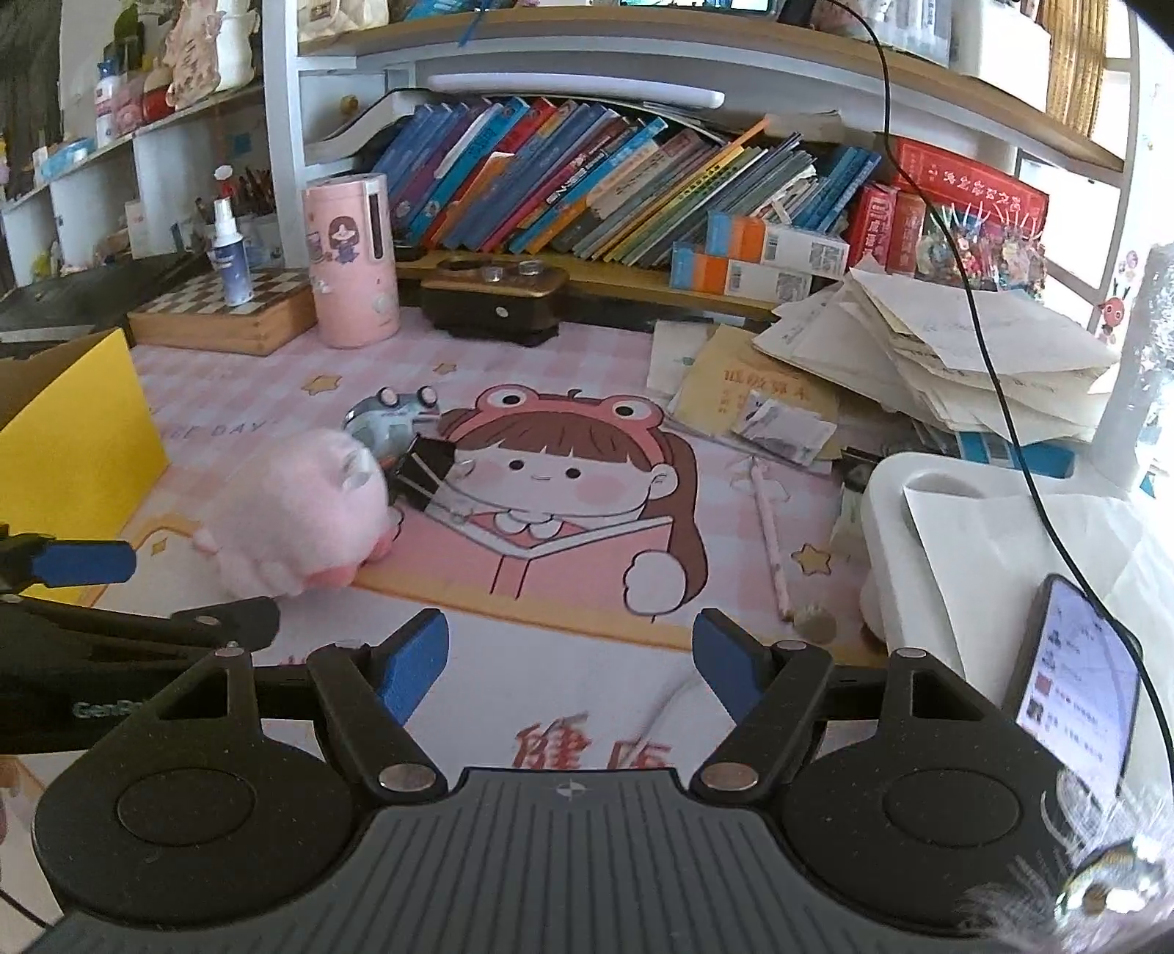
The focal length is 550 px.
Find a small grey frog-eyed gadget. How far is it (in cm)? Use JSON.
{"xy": [393, 419], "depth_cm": 31.4}
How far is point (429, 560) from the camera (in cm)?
29.4
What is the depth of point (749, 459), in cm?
37.2
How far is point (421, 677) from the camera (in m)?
0.11
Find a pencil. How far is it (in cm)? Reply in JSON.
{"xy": [771, 544], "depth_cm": 30.4}
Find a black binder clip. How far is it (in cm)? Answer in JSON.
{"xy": [426, 470], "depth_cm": 31.5}
